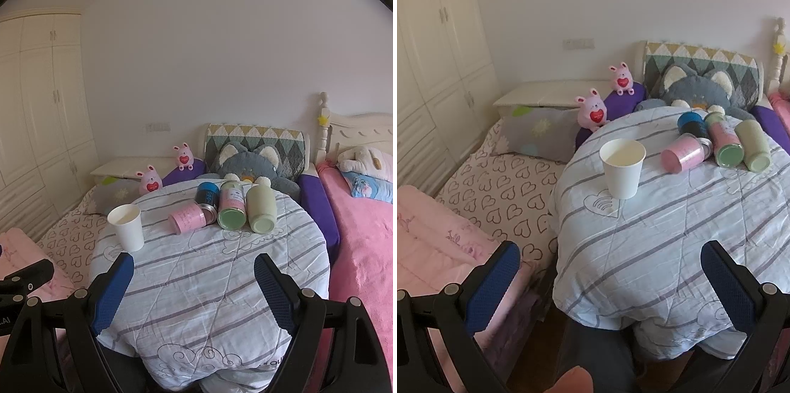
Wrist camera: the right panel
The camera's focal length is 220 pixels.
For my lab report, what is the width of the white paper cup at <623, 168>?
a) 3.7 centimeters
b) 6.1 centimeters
b
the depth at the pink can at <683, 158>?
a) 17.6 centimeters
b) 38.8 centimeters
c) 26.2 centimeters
b
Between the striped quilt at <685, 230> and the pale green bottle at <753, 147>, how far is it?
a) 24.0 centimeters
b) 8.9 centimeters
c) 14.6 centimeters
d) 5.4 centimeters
a
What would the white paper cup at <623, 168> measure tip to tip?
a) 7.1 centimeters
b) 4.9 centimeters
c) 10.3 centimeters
c
